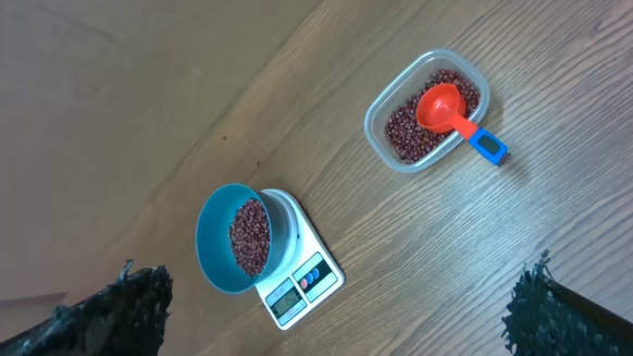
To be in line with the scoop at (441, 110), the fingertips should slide 124 mm to the right.
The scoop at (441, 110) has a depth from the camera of 466 mm.
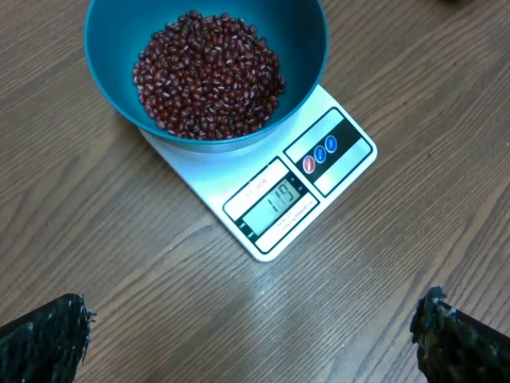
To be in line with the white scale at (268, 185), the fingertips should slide 10 mm to the right.
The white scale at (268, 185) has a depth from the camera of 297 mm.
